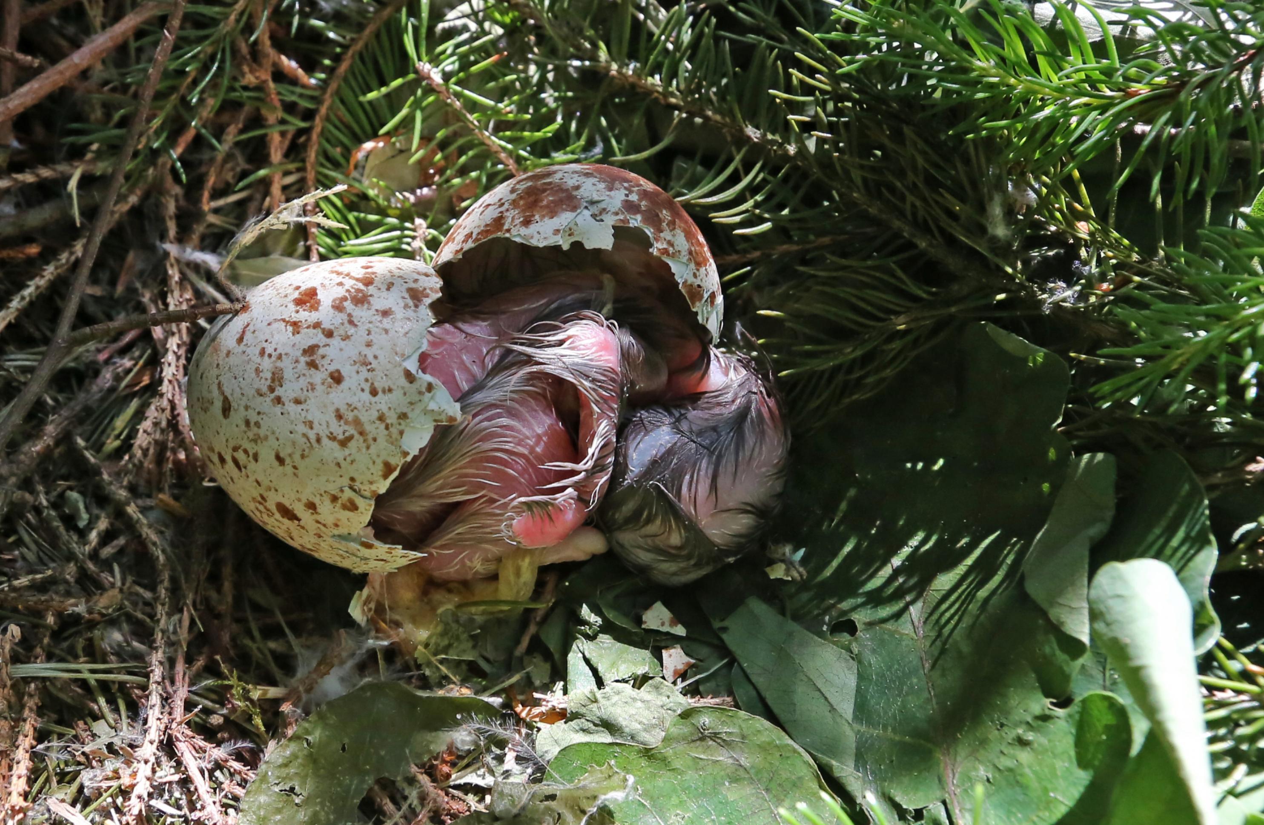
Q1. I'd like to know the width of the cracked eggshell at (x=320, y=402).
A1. 4.2 cm

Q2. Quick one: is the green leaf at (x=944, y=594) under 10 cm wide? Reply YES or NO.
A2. YES

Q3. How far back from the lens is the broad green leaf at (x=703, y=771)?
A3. 16.4 cm

